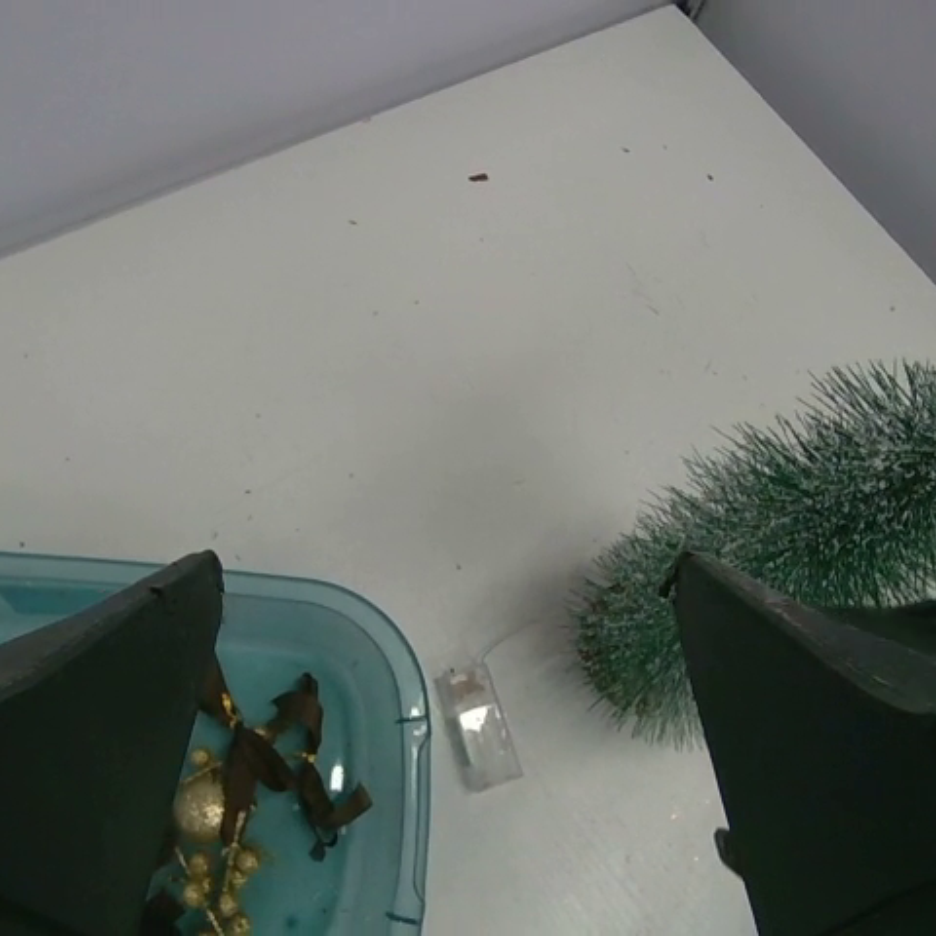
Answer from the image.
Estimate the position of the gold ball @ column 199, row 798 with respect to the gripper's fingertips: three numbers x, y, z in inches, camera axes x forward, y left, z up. (11.1, 5.6, -6.4)
